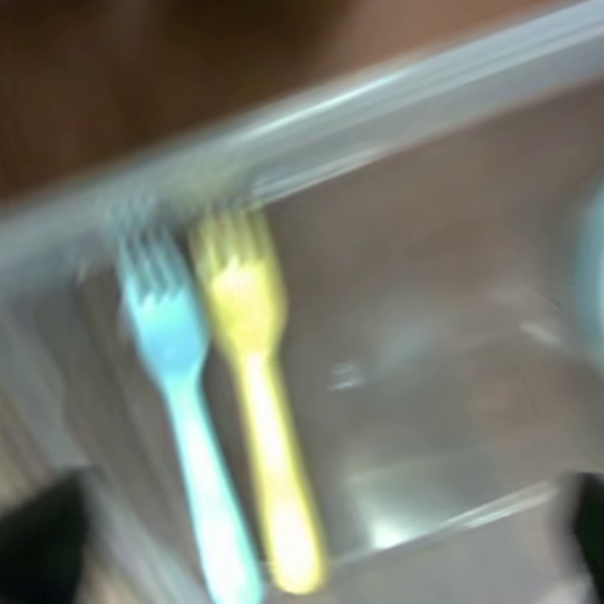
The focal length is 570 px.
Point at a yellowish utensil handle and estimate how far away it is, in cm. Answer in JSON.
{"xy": [287, 508], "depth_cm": 22.6}
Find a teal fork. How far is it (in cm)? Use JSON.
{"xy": [160, 289], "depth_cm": 21.0}
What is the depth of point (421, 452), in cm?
23.5
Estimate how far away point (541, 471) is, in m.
0.242
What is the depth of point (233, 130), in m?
0.204
